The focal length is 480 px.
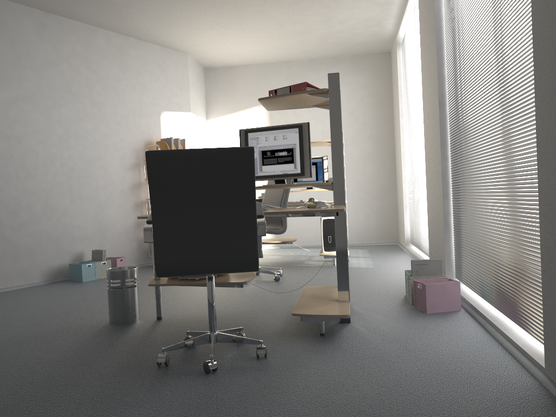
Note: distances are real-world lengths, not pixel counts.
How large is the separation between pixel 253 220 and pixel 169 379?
82 cm

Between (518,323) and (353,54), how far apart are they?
231 inches

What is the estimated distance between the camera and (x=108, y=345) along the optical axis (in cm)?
279

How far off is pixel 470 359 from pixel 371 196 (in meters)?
5.40

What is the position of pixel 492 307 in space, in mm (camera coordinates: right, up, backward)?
(1347, -623, -3027)

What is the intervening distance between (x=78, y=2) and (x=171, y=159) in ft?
12.9

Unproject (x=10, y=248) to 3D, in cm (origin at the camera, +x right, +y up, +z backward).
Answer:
(-275, -41, -495)

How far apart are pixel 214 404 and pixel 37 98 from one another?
14.8 feet

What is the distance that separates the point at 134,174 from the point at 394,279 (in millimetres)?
3619

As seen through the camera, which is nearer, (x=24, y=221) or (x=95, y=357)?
(x=95, y=357)

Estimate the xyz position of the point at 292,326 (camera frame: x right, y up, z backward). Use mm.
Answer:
(90, -737, -3006)

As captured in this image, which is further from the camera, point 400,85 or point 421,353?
point 400,85

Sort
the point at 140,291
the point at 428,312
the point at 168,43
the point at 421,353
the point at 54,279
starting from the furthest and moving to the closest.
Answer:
1. the point at 168,43
2. the point at 54,279
3. the point at 140,291
4. the point at 428,312
5. the point at 421,353

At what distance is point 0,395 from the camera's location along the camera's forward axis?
2.11m

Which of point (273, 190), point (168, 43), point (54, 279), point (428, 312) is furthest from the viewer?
point (168, 43)

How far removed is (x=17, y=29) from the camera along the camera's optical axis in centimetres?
507

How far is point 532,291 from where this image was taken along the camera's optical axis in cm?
225

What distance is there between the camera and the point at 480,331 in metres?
2.71

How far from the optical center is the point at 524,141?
7.47 ft

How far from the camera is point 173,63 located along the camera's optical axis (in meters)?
6.86

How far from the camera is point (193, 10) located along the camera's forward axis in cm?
549

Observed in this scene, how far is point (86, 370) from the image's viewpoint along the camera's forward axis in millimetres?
2379

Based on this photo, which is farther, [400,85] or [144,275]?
[400,85]
